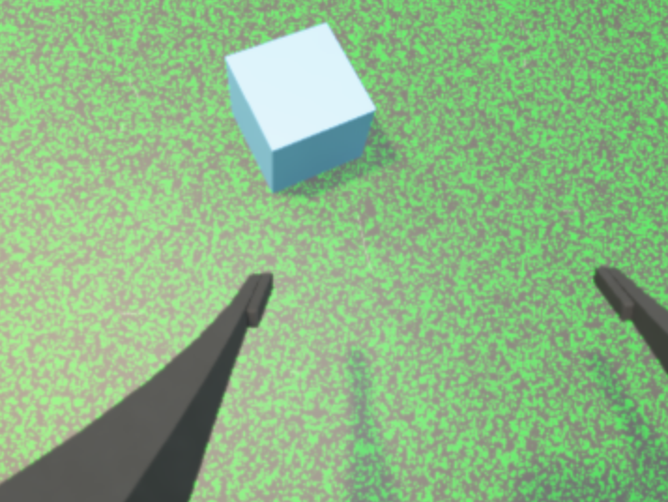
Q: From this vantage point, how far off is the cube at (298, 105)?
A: 206 millimeters.
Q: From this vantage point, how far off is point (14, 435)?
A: 207 millimeters.
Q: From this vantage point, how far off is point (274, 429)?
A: 214 millimeters.
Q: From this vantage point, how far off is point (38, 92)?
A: 240 millimeters.
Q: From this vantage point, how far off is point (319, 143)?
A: 212 millimeters.
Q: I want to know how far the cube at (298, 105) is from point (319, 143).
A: 15 millimeters.
